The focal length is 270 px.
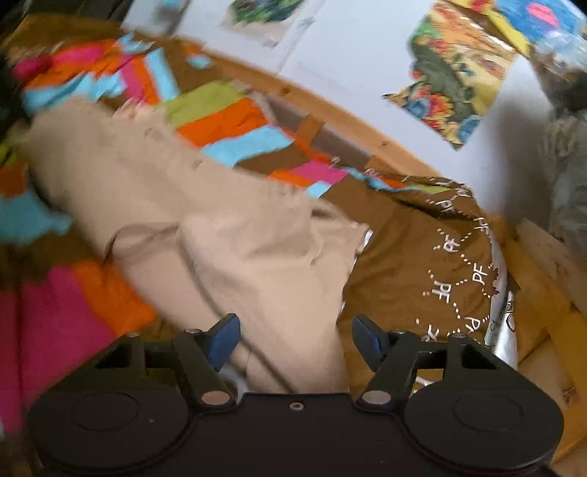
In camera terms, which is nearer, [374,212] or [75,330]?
[75,330]

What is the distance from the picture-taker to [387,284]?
33.6 centimetres

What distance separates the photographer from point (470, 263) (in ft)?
1.17

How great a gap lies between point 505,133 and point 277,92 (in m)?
0.60

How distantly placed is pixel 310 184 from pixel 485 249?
1.062 feet

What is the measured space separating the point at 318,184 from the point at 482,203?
0.45 m

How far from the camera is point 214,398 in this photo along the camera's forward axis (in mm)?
54

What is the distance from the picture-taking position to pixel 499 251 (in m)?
0.42

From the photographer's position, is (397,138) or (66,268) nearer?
(66,268)

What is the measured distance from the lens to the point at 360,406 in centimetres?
5.4

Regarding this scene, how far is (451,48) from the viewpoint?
1.524 ft

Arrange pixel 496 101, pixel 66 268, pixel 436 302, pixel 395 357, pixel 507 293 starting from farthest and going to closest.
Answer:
pixel 496 101 > pixel 507 293 > pixel 436 302 > pixel 66 268 > pixel 395 357

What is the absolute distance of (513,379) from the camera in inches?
1.97

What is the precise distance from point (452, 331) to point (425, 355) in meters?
0.25

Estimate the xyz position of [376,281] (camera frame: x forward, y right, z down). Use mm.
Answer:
(341, 101, 37)

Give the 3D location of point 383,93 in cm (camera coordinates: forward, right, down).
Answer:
(58.9, 22.0, -41.0)

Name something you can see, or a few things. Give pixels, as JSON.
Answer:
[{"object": "beige cotton garment", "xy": [206, 228]}]

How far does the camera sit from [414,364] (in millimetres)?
72
